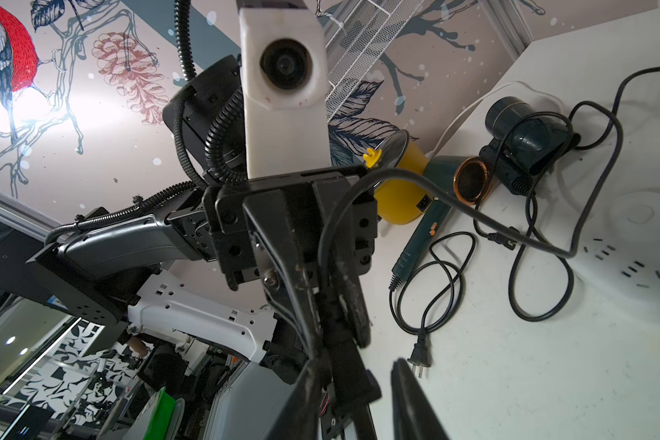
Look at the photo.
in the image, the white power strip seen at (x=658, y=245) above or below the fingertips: above
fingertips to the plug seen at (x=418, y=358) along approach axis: 0.186 m
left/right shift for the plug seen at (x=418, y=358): right: 0.086 m
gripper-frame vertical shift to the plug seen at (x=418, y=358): down: 0.234 m
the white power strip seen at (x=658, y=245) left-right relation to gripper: right
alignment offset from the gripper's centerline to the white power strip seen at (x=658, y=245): right: 0.260 m and down: 0.033 m
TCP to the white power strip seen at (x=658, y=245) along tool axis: 0.135 m
